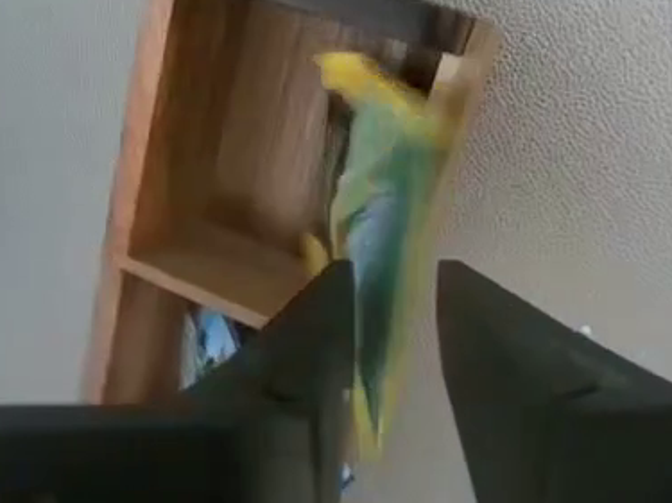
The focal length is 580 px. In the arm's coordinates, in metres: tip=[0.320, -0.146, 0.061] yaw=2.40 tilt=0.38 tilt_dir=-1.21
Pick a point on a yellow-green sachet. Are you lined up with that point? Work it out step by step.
Yellow-green sachet: at (386, 219)
Spot straight below the gripper: (425, 249)
Gap right in the image ≈ -0.009 m
Gap up in the image ≈ 0.007 m
Image right, in the arm's axes = (cos(yaw), sin(yaw)) = (cos(2.40), sin(2.40)) = (-0.737, 0.675)
Image up, in the arm's axes = (-sin(yaw), cos(yaw)) = (-0.675, -0.737)
Move = gap right × image right + gap up × image up = -0.009 × (-0.737, 0.675) + 0.007 × (-0.675, -0.737) = (0.002, -0.011) m
New position = tip + move = (0.320, -0.146) + (0.002, -0.011) = (0.322, -0.157) m
Distance to move = √(0.002² + (-0.011)²) = 0.011 m
Lined up (within 0.02 m)? 0.011 < 0.02, so yes
